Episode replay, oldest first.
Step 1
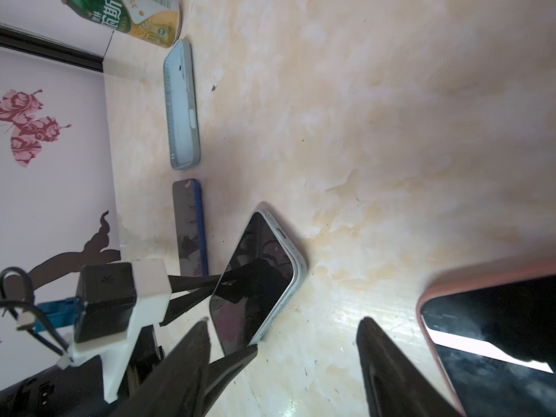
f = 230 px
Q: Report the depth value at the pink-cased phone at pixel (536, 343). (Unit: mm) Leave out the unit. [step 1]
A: 95
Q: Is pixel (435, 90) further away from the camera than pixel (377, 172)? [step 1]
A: No
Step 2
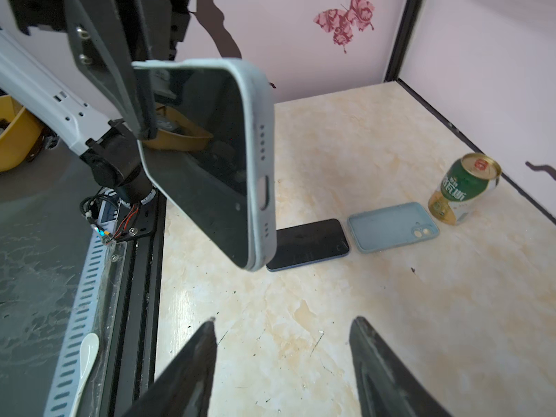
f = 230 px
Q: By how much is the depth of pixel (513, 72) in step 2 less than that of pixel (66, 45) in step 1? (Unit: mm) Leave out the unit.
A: 155
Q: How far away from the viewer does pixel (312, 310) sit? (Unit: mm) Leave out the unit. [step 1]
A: 189
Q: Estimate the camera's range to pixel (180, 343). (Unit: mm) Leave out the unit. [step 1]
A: 80
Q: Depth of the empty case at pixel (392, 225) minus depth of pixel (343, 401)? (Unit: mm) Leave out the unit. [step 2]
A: 136
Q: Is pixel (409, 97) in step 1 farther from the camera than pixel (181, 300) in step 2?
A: No
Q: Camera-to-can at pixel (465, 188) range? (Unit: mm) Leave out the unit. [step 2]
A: 357
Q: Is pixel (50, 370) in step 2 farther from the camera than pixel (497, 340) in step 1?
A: Yes
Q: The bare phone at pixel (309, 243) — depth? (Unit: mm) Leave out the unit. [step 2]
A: 414
